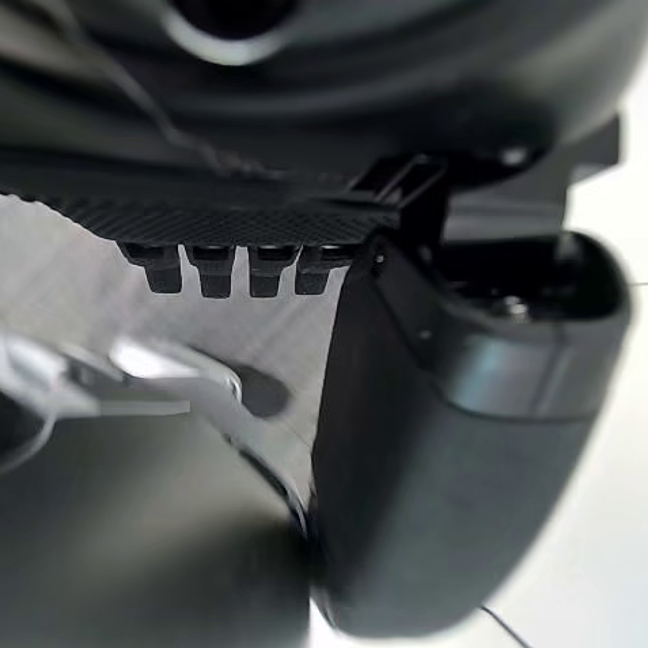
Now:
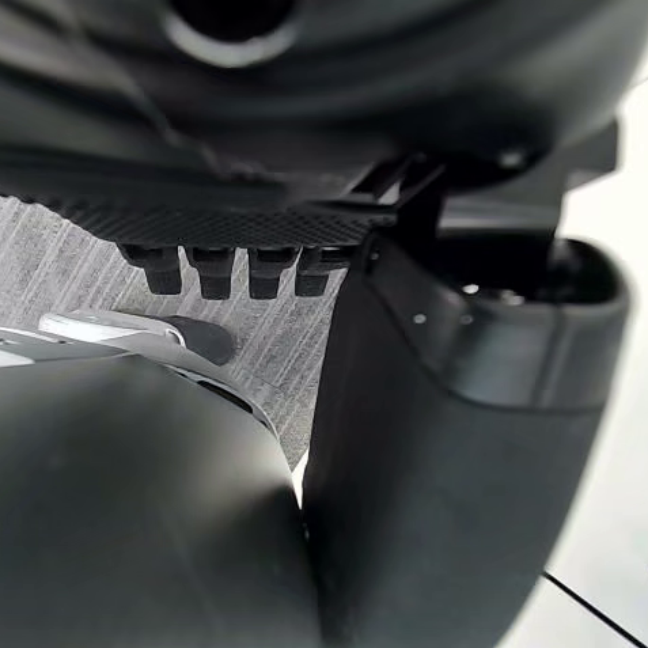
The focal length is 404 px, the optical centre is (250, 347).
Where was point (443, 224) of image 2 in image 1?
on the gripper
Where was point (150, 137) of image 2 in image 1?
on the gripper
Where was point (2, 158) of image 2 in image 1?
on the gripper
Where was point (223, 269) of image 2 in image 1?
on the gripper
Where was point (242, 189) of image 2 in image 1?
on the gripper
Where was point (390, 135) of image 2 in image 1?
on the gripper
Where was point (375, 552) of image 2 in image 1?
on the gripper
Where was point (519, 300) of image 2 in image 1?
on the gripper
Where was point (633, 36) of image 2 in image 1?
on the gripper
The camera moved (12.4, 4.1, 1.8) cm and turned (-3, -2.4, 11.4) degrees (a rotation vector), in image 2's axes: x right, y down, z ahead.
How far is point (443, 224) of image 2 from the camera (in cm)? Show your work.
Same point in image 1: it moves with the camera, so can't triangulate
Depth ≈ 5.0 cm
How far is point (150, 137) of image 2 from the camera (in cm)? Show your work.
Same point in image 1: it moves with the camera, so can't triangulate
Depth ≈ 4.8 cm
